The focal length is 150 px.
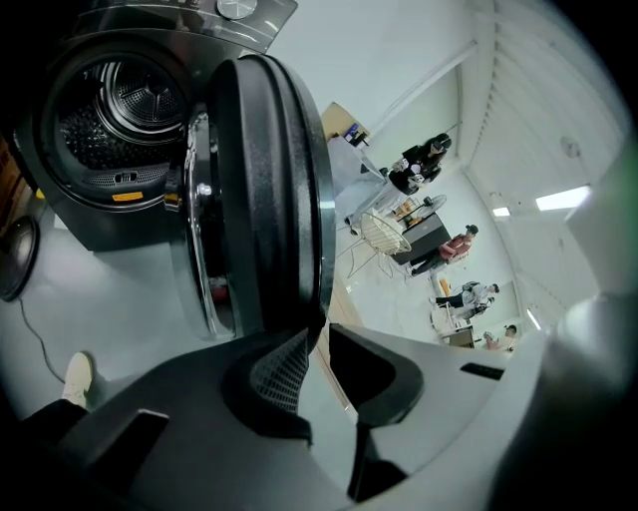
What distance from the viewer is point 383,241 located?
1.230 m

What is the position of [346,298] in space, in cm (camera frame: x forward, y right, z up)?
(130.9, 24.7, -40.9)

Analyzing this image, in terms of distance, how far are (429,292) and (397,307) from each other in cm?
208.4

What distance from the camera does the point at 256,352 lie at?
0.063m

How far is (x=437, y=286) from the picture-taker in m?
3.576

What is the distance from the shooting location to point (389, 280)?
2.159 m

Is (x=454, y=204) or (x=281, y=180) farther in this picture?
(x=454, y=204)

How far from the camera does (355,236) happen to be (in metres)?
2.079

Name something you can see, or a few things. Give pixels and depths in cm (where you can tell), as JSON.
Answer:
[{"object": "bare steel drum", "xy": [140, 99]}, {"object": "door", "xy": [265, 190], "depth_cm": 8.0}]

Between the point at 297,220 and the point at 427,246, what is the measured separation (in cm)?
281.0

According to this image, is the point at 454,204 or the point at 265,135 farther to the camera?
the point at 454,204

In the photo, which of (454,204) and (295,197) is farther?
(454,204)

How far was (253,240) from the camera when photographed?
8.5cm

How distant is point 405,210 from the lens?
10.927 feet

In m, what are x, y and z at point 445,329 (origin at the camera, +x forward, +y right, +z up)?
(2.819, 3.097, -1.879)

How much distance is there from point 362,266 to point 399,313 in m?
0.939

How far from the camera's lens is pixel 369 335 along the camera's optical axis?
0.085m

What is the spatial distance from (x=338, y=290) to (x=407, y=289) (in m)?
1.874
